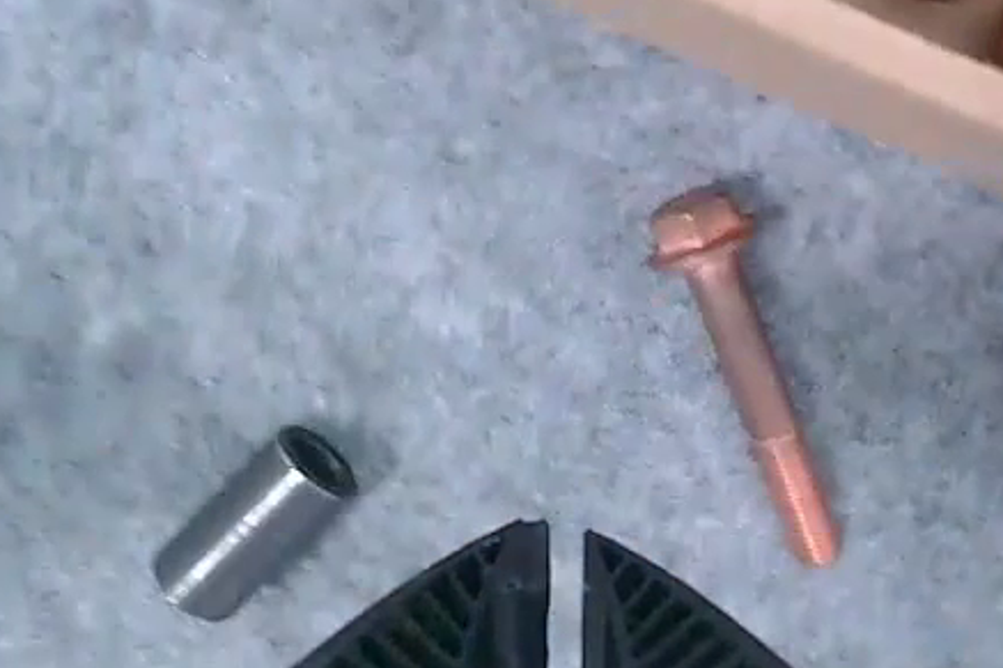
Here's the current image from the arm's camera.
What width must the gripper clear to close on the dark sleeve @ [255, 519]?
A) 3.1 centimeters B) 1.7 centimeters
B
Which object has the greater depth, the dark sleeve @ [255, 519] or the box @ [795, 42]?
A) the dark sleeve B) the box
A
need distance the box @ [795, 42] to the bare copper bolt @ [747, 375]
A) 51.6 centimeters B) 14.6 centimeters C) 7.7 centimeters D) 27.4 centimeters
C
